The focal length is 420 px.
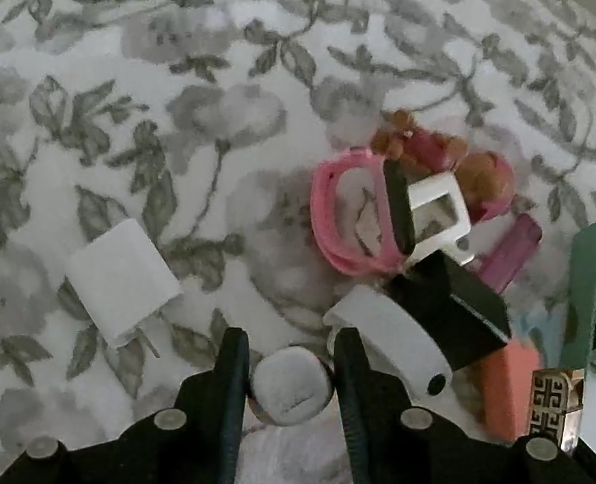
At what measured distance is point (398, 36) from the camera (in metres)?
0.261

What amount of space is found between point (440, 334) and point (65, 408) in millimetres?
172

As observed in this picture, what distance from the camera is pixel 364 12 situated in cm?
26.4

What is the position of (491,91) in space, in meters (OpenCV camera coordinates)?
(0.136, -0.104, 0.258)

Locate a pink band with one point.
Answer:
(350, 219)

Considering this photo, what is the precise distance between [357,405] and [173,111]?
190mm

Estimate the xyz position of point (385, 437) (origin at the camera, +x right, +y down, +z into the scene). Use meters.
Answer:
(0.018, 0.040, 0.078)

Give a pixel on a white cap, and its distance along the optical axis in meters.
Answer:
(293,383), 0.105 meters

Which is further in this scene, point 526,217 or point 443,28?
point 443,28

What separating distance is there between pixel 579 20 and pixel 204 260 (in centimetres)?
43.9

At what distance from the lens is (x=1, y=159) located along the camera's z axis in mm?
195

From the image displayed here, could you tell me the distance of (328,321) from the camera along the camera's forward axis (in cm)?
18.4

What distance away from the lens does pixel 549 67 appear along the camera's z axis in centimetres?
28.4

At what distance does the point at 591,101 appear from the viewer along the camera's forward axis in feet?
0.924

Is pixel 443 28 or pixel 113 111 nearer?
pixel 113 111

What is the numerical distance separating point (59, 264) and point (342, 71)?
0.196m

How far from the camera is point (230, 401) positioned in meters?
0.088

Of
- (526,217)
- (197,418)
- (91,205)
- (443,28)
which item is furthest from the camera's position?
(443,28)

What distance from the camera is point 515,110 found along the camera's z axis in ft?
0.842

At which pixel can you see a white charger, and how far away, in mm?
[121, 286], 163 mm
